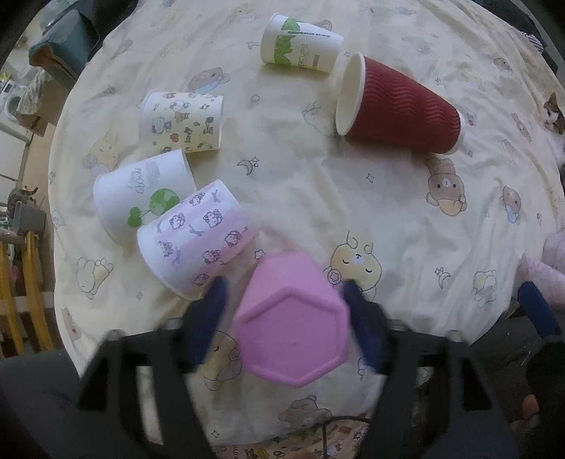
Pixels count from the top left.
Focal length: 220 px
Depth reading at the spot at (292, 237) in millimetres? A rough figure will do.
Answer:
182
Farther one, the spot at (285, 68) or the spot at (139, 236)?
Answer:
spot at (285, 68)
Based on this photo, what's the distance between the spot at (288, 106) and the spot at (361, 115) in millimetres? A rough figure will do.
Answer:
87
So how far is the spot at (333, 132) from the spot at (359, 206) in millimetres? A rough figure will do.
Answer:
80
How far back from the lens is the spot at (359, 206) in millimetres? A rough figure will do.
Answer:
184
